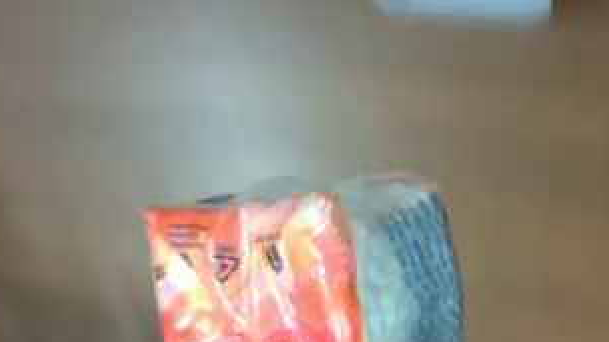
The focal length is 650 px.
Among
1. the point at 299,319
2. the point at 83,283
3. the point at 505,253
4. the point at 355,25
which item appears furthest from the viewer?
the point at 83,283

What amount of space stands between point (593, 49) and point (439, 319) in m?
0.250

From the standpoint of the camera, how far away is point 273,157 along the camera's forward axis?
0.369m

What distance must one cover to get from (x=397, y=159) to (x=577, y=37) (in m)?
0.106

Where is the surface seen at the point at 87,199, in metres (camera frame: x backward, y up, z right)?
(-0.422, -0.019, -0.133)

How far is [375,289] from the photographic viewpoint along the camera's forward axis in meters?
0.088

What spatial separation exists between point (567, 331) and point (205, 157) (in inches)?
8.73

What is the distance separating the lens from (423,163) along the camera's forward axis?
33.0cm

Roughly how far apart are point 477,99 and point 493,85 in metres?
0.010

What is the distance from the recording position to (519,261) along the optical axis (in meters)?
0.303

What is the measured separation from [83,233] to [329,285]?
36.0 cm

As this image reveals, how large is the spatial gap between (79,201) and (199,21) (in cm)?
13.5

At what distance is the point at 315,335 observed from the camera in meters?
0.092

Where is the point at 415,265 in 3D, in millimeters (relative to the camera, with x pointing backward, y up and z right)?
(-95, -14, 17)

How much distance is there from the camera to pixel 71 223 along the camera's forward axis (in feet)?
1.396

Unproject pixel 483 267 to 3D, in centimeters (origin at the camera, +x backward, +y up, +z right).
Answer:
(-31.0, -4.7, 8.9)

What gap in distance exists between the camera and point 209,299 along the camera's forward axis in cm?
10.6

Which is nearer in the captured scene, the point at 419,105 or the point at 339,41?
the point at 419,105

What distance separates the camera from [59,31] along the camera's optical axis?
449 millimetres

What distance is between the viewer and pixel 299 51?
0.370m

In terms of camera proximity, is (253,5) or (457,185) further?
(253,5)

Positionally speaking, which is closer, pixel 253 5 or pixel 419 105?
pixel 419 105

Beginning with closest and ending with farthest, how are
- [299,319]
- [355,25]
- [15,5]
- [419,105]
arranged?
[299,319] → [419,105] → [355,25] → [15,5]
